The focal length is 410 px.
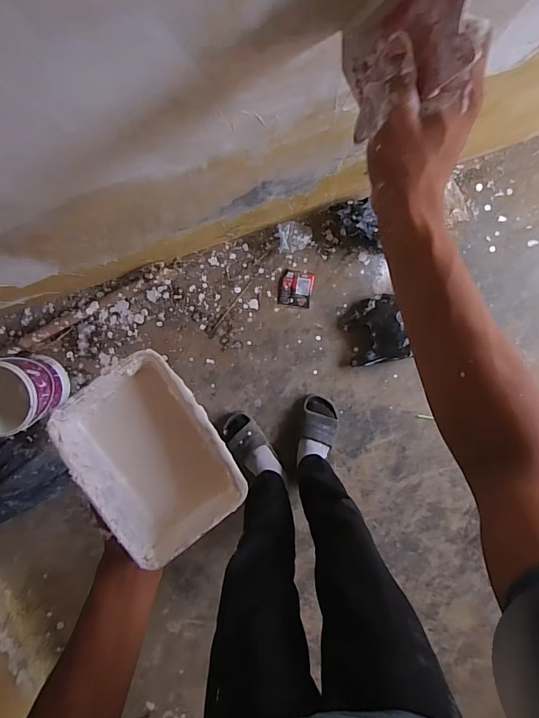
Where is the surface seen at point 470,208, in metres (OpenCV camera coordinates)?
(0.532, -0.398, 1.075)

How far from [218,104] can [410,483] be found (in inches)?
41.73

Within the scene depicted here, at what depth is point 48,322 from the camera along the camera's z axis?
1105 millimetres

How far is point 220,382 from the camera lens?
114.3 centimetres

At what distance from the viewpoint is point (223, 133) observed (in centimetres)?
47.1

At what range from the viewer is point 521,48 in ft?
1.599

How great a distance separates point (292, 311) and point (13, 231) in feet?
2.247

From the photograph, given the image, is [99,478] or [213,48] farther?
[99,478]

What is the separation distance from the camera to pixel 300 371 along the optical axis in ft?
3.721

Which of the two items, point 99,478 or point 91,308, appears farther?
point 91,308

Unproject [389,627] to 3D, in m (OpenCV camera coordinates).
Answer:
(0.167, 0.375, 0.566)

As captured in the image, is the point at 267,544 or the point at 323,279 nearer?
the point at 267,544

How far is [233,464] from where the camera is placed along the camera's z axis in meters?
0.374

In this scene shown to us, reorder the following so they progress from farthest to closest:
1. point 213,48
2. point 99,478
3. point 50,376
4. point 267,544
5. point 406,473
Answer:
point 406,473 > point 50,376 > point 267,544 > point 99,478 > point 213,48

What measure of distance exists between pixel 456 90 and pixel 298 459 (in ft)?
3.114

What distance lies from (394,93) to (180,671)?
1.519 m

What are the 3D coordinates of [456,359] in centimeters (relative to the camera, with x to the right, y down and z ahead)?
(15.0, 0.0, 32.6)

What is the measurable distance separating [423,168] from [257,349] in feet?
2.841

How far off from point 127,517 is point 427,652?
0.436 metres

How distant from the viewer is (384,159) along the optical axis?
0.953 feet

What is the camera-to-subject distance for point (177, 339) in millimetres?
1129

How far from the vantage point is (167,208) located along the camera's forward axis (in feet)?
2.202

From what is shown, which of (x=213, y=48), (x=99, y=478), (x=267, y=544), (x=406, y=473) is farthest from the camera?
(x=406, y=473)
